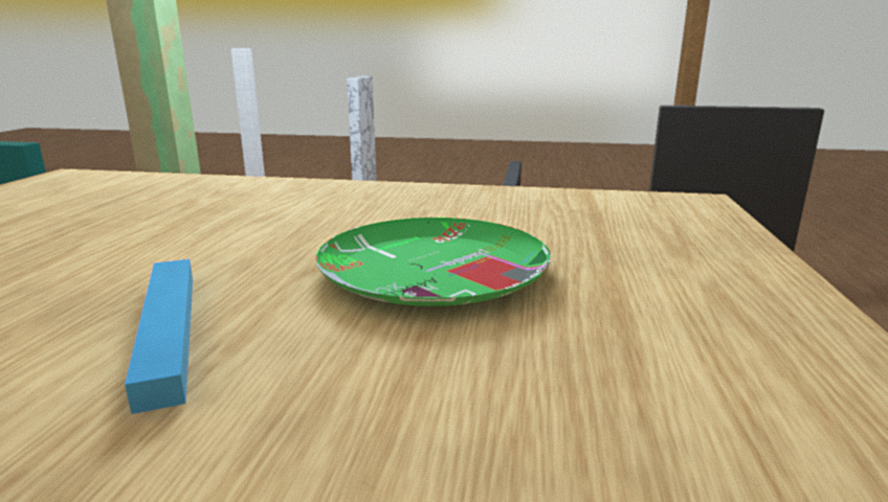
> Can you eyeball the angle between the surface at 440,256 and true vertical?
90°
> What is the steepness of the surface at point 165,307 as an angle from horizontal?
0°
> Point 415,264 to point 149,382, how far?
19.7 cm
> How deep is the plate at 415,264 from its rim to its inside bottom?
1.2 cm
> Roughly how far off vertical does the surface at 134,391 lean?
0°
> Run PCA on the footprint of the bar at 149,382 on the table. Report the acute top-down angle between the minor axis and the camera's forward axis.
69°
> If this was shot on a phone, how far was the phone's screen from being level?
70°
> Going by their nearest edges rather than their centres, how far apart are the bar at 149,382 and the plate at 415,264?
7.7 cm
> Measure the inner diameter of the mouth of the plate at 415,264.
15.7 cm
